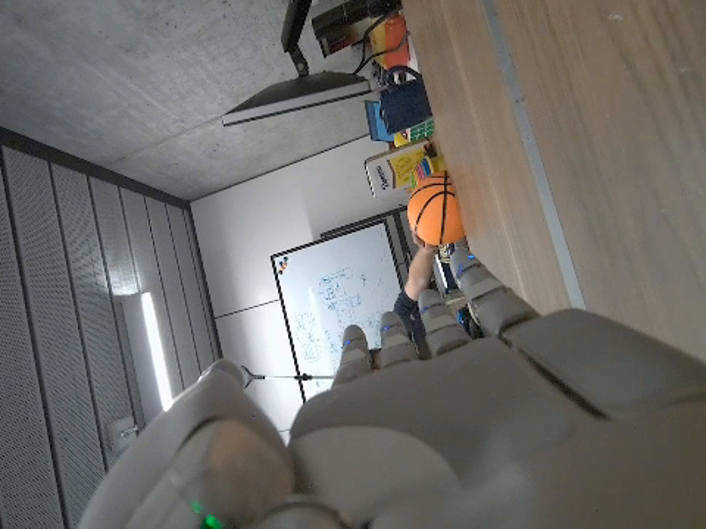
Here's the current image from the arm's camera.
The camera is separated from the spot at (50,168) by 1.41 m.
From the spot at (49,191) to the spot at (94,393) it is 0.86 m.
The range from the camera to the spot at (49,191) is 1.38 m.
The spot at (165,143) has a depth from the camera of 1.66 m.
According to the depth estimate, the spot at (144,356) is 1.60 m from the camera.
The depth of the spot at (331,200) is 2.29 m.
